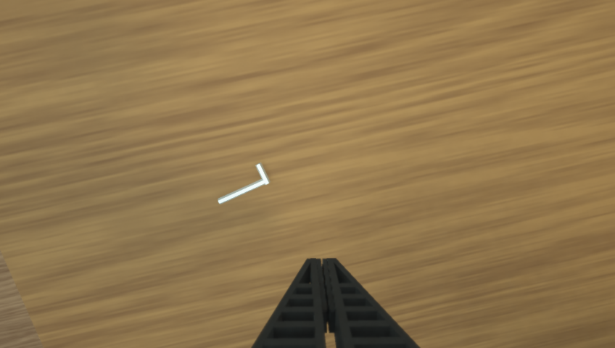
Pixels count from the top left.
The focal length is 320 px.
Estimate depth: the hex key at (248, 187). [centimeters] 23.0
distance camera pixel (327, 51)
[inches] 8.6
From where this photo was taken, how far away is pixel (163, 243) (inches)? 9.4
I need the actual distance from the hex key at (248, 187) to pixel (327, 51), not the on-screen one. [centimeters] 10.9
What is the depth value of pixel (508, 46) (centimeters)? 22.6
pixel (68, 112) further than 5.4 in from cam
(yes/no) Yes.
